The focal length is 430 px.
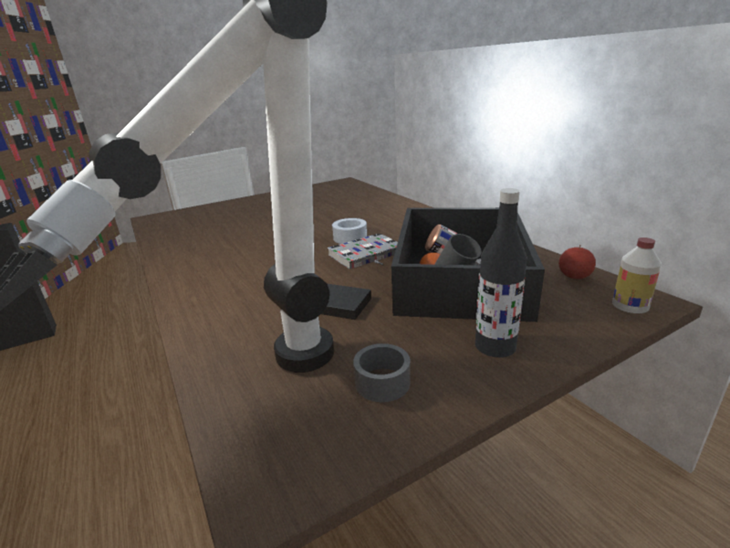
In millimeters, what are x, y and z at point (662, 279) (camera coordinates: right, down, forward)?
(861, 15, 1233)

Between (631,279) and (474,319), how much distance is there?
1.066 ft

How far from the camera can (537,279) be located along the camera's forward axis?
83.9 cm

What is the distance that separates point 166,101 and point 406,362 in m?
0.53

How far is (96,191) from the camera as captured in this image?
0.59 metres

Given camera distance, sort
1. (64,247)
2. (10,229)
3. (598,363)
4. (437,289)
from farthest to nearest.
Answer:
1. (10,229)
2. (437,289)
3. (598,363)
4. (64,247)

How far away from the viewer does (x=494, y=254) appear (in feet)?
2.33

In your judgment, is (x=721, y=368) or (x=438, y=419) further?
(x=721, y=368)

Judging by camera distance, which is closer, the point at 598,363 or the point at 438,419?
the point at 438,419

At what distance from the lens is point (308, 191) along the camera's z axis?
26.67 inches

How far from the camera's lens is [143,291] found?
8.684 ft

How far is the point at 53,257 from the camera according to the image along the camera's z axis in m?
0.54

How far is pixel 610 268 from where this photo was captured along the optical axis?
4.473 feet

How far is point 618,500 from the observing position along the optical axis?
1247 mm

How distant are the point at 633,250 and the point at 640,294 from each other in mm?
90

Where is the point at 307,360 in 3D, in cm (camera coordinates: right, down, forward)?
(-10.3, 15.4, 75.9)

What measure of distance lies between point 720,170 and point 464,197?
0.94 m
